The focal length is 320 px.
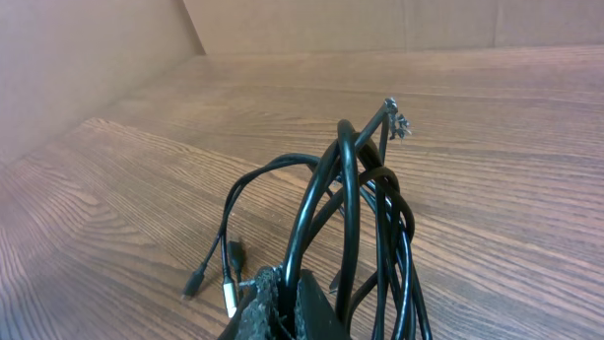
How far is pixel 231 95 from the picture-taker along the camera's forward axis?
0.68 m

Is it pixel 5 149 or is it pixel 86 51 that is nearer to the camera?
pixel 5 149

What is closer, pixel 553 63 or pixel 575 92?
pixel 575 92

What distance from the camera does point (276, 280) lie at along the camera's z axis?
0.08 meters

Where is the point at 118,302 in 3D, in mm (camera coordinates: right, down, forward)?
(-190, 137, 325)

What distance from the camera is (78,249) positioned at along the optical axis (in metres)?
0.41

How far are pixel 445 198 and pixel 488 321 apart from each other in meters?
0.12

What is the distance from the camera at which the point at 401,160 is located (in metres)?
0.37

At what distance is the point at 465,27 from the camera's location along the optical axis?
0.53 meters

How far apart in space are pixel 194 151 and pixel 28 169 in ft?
1.50

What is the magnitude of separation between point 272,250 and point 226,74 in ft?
1.96

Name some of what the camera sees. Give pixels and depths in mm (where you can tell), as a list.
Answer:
- cables (348, 204)
- side panel (70, 60): 787 mm

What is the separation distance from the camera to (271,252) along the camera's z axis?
1.051 feet

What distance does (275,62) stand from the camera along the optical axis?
2.514 ft

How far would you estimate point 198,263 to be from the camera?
0.34m

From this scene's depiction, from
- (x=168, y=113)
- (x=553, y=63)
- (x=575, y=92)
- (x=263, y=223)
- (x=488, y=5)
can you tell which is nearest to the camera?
(x=263, y=223)

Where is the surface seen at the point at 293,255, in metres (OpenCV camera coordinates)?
(-0.002, 0.023, 0.087)

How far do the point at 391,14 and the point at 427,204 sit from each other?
42.5 cm
